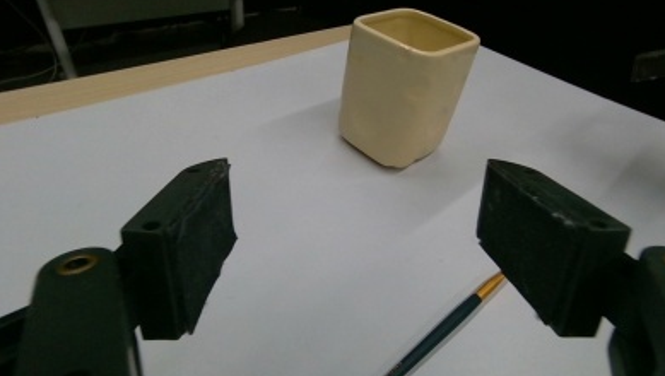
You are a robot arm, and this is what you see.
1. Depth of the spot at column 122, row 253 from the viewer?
~7.3 centimeters.
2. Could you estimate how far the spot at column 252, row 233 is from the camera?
~26.5 centimeters.
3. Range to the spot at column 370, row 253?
~26.3 centimeters.
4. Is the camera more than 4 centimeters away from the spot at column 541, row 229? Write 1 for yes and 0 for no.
1
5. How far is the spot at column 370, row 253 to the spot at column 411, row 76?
~13.1 centimeters.
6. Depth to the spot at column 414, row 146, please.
~31.3 centimeters.
